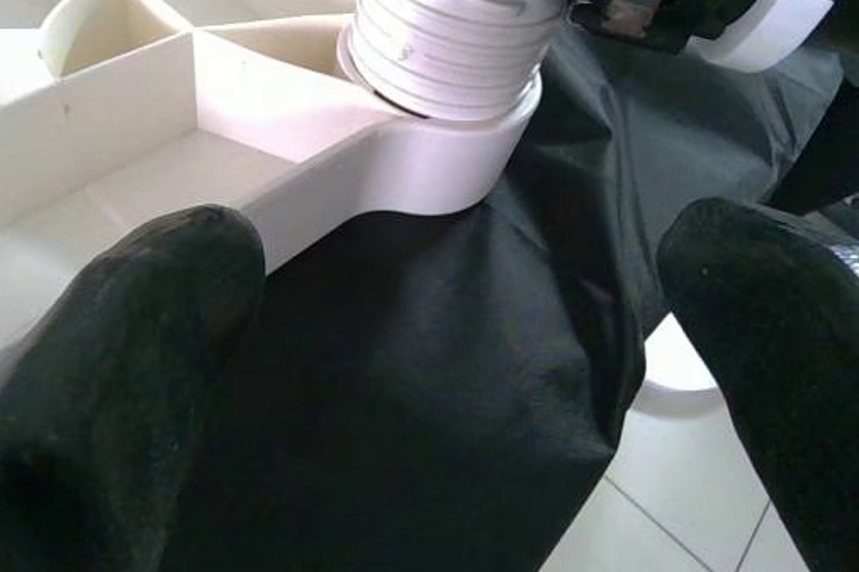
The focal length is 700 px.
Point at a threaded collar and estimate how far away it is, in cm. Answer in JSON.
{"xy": [442, 41], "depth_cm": 15.6}
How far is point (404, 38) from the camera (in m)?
0.160
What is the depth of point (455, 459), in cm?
17.0
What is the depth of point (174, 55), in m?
0.167
